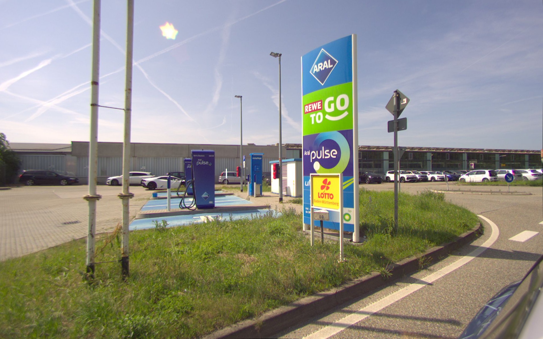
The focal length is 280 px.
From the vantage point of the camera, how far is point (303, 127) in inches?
241

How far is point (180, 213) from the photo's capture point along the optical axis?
10209 millimetres

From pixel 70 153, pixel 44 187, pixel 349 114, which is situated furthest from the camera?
pixel 70 153

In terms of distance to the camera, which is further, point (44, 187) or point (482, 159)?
point (482, 159)

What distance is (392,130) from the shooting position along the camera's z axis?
5.59m

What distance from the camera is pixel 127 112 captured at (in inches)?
137

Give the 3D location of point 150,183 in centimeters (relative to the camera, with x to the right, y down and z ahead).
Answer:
(-1006, 143, 2408)

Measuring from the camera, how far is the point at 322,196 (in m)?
4.25

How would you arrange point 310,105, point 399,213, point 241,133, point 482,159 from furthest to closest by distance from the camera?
1. point 482,159
2. point 241,133
3. point 399,213
4. point 310,105

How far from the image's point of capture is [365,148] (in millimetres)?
43236

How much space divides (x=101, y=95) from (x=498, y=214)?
11.5 meters

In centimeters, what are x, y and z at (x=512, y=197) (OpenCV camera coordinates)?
(1321, 160, 1518)

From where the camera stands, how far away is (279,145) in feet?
39.1

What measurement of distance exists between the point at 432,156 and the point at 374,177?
15.8 m

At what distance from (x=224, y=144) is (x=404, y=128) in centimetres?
3068

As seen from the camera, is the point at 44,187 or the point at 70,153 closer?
the point at 44,187

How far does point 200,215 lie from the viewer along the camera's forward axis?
9935 millimetres

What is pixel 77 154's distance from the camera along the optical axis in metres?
30.4

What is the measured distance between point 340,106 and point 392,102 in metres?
1.11

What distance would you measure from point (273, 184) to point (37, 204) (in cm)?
1252

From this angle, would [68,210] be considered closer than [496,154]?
Yes

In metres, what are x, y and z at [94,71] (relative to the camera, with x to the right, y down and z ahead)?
(-2.01, -1.05, 3.25)

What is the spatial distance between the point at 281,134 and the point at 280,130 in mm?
161
